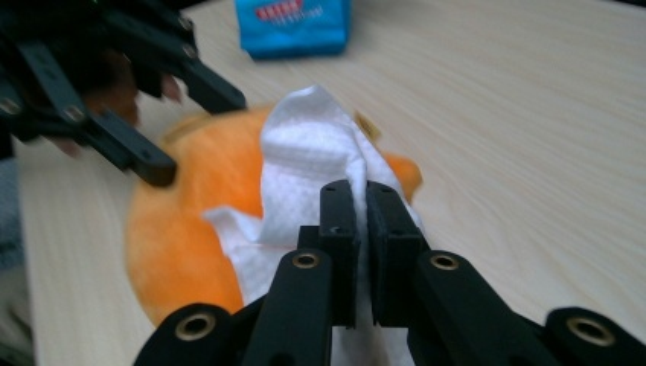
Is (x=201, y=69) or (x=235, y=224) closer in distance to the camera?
(x=235, y=224)

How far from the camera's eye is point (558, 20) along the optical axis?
357 millimetres

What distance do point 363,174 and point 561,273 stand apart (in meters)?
0.14

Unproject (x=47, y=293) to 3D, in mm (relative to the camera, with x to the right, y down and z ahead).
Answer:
(-167, 67, 199)

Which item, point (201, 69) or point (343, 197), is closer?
point (343, 197)

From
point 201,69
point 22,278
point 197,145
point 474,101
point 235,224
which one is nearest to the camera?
point 235,224

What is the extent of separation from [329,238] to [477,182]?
18.3cm

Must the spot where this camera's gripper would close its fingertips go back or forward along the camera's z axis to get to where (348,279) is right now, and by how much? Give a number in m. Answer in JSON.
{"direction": "back", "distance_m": 0.038}

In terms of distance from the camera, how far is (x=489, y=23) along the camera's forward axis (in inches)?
14.44

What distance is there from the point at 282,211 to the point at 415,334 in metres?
0.06

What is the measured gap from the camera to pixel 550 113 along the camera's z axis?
0.26m

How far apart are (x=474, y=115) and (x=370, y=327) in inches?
9.17

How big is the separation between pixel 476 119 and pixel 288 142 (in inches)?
7.86

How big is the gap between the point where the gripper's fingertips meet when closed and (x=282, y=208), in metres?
0.02

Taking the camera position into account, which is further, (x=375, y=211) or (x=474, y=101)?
(x=474, y=101)

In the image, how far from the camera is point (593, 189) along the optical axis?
0.21 metres

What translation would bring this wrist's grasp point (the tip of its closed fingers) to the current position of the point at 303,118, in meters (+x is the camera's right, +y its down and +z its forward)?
(-0.016, -0.033, 0.022)

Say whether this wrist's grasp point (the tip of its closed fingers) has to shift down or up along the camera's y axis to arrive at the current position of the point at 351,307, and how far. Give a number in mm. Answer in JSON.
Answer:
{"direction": "down", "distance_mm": 22}

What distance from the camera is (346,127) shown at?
14.1 cm

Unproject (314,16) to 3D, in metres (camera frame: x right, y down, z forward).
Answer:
(-0.008, -0.163, 0.322)

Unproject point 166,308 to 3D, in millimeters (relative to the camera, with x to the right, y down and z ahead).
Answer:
(-50, 40, 106)

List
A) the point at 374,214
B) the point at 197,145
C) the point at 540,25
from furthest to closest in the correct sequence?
the point at 540,25, the point at 197,145, the point at 374,214

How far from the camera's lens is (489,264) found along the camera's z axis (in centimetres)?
18.5

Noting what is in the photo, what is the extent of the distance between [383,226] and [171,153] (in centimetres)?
10.6

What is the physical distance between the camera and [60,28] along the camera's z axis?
0.520ft

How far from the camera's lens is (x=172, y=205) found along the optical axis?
0.409ft

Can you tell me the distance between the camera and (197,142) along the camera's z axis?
137mm
